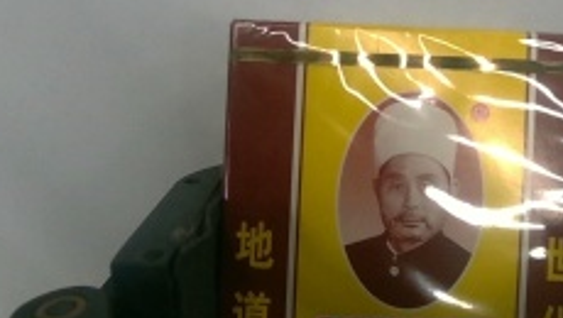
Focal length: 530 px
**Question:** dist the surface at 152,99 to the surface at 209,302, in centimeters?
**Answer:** about 5.2 cm

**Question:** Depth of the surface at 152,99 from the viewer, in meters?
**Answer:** about 0.113 m

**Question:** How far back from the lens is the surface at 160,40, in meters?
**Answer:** about 0.113 m

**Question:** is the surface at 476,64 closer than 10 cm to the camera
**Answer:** yes

